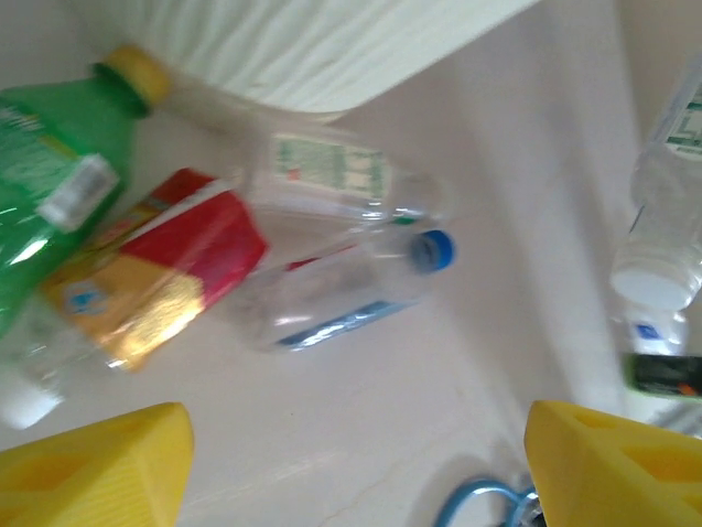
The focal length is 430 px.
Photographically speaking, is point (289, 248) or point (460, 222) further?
point (460, 222)

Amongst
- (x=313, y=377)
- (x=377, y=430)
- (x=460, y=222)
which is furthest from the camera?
(x=460, y=222)

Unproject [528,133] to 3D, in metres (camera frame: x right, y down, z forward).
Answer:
(0.190, -0.139, 0.461)

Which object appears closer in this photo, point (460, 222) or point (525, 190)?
point (460, 222)

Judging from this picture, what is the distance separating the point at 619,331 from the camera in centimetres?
51.9

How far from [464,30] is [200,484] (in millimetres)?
266

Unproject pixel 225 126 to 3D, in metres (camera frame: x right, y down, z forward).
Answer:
(-0.073, -0.080, 0.252)

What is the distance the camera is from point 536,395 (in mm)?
417

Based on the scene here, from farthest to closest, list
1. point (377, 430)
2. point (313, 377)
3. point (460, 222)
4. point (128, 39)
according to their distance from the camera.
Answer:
point (460, 222), point (377, 430), point (313, 377), point (128, 39)

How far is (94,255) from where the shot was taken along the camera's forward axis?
0.599 feet

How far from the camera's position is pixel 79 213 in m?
0.181

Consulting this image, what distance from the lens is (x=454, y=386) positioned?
358mm

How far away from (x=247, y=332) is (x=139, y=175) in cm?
11.0

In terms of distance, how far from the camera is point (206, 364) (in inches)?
9.91

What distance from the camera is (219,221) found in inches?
7.99

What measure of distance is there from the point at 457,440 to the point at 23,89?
0.357 meters

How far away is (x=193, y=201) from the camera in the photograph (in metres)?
0.199

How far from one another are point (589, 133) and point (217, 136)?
1.545 feet

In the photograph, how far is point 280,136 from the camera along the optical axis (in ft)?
0.753

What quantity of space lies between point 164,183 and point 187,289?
0.187ft

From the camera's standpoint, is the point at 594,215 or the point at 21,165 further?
the point at 594,215

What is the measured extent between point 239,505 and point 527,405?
0.917ft

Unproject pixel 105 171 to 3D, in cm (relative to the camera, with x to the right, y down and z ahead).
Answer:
(-10.7, -4.0, 18.7)
